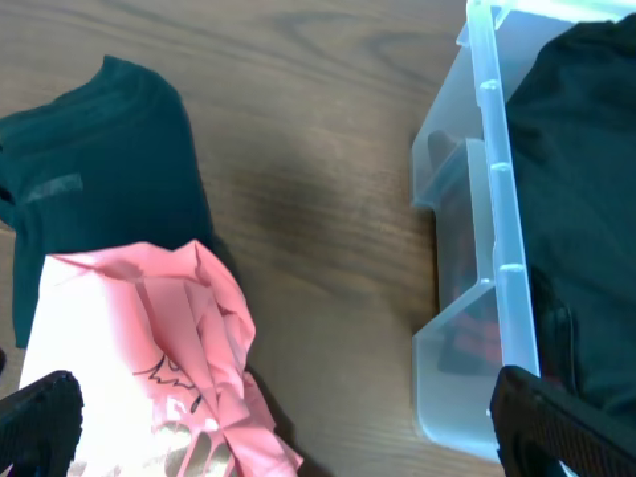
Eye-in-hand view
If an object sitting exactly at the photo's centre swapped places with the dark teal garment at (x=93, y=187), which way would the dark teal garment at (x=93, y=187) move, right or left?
right

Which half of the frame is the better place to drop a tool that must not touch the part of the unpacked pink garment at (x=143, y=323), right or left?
right

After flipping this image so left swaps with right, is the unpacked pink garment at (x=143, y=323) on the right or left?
right

